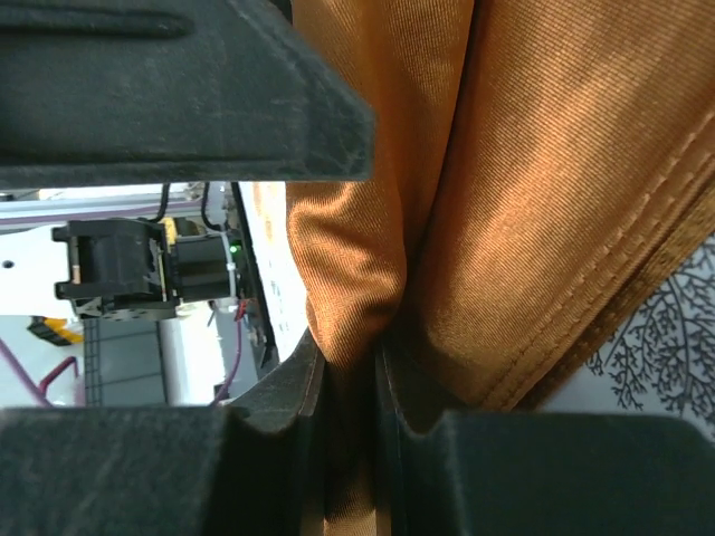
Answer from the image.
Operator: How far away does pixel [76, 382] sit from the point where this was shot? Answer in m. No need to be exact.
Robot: 2.05
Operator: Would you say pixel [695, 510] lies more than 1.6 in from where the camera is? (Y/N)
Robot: N
